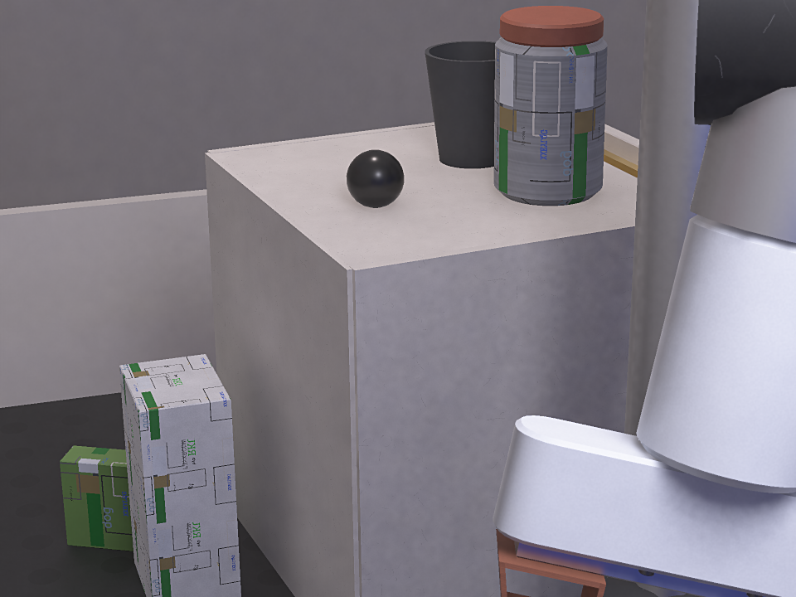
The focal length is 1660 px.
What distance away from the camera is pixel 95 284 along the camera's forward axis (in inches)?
69.50

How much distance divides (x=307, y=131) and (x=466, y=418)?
2.890 metres

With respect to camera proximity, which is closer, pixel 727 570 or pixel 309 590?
pixel 727 570

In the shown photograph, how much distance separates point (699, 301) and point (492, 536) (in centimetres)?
66.7

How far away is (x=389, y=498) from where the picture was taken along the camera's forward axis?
3.583 ft

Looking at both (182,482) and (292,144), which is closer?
(182,482)

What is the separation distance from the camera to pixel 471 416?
43.20 inches

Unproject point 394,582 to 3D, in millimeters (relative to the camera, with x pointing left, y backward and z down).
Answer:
(2, -1116, 190)

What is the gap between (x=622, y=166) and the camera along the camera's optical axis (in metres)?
1.333

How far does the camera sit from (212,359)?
1.834 metres

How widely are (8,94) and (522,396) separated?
2607mm

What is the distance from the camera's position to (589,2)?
4.289 metres

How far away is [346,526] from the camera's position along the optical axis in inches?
43.55

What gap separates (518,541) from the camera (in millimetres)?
508

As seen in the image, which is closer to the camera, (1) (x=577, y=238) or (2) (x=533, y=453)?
(2) (x=533, y=453)

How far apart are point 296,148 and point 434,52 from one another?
0.441 feet

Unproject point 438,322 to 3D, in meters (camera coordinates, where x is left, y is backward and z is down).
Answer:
(-0.026, -1.063, 0.016)
